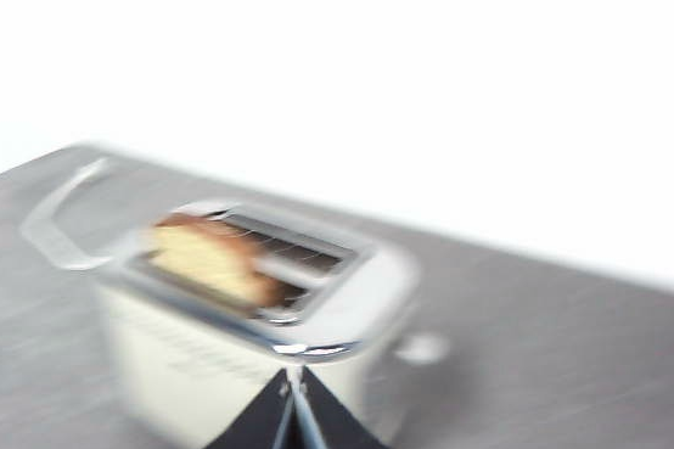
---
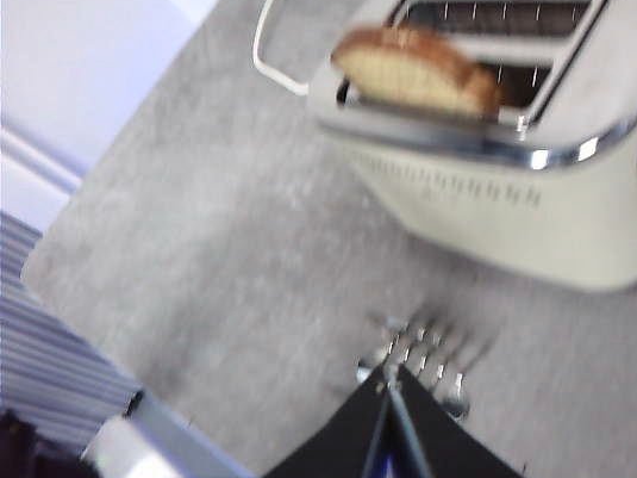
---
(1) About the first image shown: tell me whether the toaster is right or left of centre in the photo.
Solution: left
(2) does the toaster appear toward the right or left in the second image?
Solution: right
